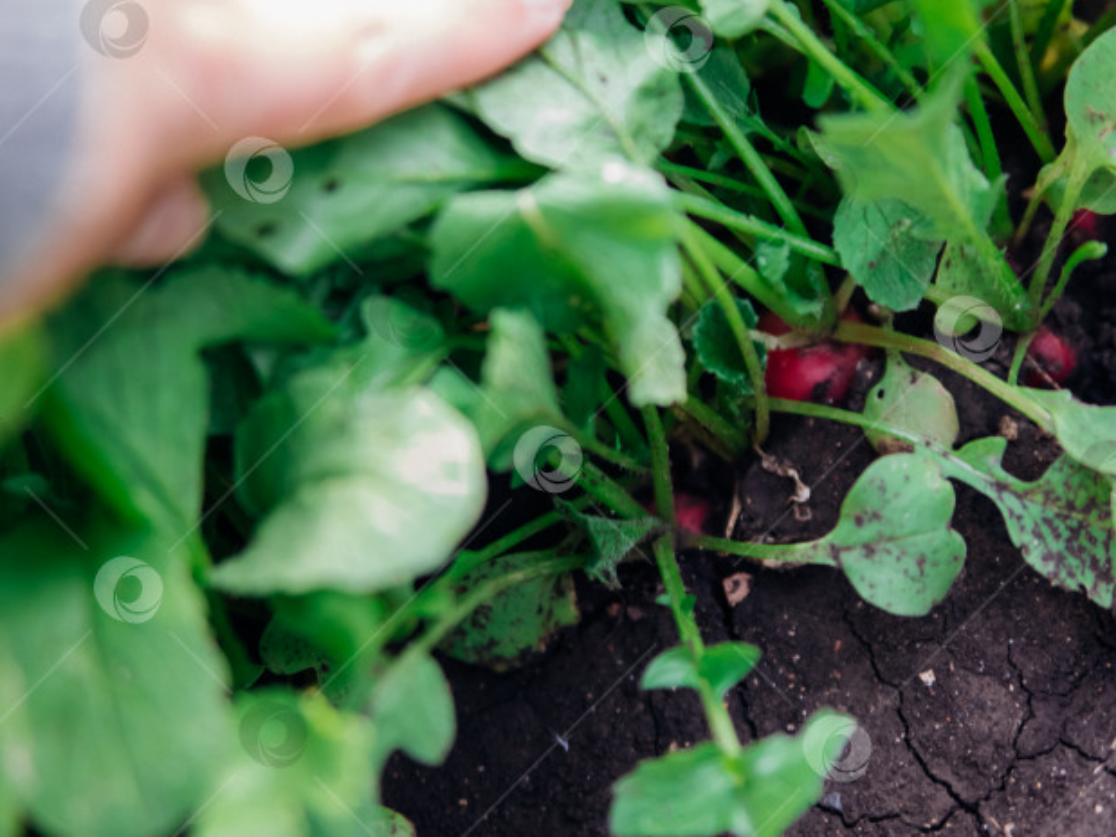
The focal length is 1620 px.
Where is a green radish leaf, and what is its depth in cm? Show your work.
Position in the image: (352, 188)
Endpoints: (219, 224), (532, 166)
Size in the image = √((532 − 219)² + (224 − 166)²) = 318 px
Real size ≈ 6.4 cm
Depth = focal length × real size ÷ size in the image = 1620 × 6.4 ÷ 318 = 32.6 cm
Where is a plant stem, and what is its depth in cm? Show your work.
Position in the image: (736, 329)
Endpoints: (689, 224), (767, 435)
Size in the image = √((767 − 689)² + (435 − 224)²) = 225 px
Real size ≈ 4.9 cm
Depth = focal length × real size ÷ size in the image = 1620 × 4.9 ÷ 225 = 35.3 cm
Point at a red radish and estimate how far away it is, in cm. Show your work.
Position in the image: (810, 365)
Endpoints: (768, 359), (853, 372)
Size in the image = √((853 − 768)² + (372 − 359)²) = 86 px
Real size ≈ 2.1 cm
Depth = focal length × real size ÷ size in the image = 1620 × 2.1 ÷ 86 = 39.6 cm
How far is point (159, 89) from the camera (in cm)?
29.1
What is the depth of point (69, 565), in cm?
31.3
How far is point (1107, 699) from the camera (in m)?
0.37
